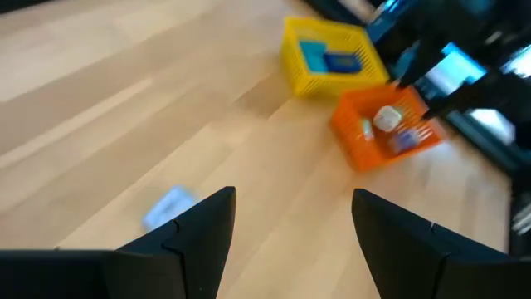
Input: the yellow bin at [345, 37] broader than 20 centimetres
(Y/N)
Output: N
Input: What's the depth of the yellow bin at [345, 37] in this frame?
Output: I'd estimate 458 millimetres.
